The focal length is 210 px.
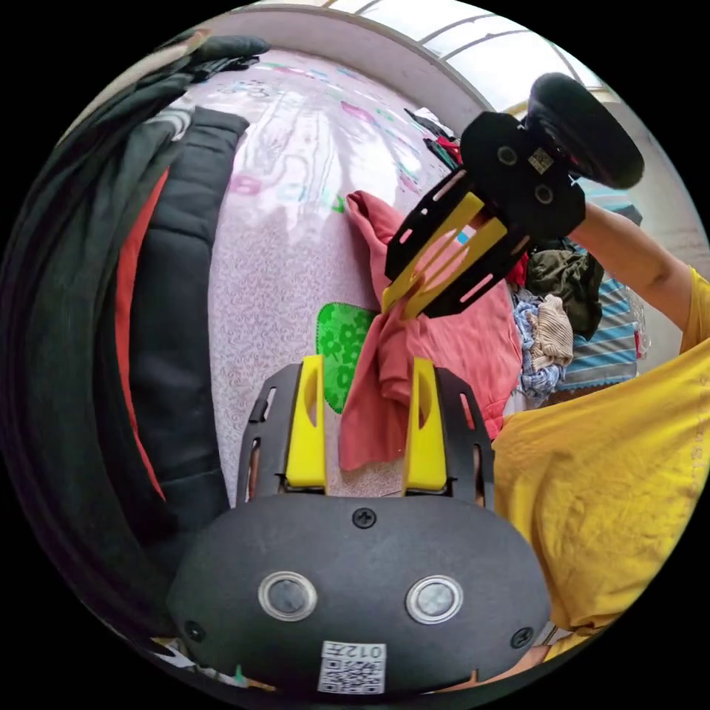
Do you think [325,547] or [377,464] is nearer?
[325,547]

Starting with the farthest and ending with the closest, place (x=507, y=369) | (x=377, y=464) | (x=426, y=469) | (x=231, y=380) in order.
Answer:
(x=507, y=369)
(x=377, y=464)
(x=231, y=380)
(x=426, y=469)

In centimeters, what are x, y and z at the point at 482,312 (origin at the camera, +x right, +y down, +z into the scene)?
(27.6, -10.8, 40.6)

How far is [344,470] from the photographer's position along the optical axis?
0.690ft

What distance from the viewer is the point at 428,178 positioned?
455mm

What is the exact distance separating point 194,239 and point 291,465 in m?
0.205

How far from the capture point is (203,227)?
142 mm

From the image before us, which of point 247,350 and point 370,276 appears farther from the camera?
point 370,276

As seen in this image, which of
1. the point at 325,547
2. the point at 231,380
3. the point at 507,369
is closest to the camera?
the point at 325,547

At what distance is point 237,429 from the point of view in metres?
0.169

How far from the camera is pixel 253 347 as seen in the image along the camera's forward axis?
182mm

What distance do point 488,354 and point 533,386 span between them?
0.423 meters

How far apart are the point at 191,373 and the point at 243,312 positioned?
0.076 meters

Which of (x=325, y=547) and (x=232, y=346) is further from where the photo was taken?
(x=232, y=346)

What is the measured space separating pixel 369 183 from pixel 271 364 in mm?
363

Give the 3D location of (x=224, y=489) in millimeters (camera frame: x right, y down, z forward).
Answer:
(-123, 119, 147)

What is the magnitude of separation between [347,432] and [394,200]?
0.413m

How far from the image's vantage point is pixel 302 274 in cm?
20.8

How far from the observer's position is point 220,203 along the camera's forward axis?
0.522ft

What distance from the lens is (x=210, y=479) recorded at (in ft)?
0.448

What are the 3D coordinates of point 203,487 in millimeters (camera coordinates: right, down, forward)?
(-131, 107, 128)

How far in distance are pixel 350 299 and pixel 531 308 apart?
803 millimetres

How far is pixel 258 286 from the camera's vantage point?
190 millimetres
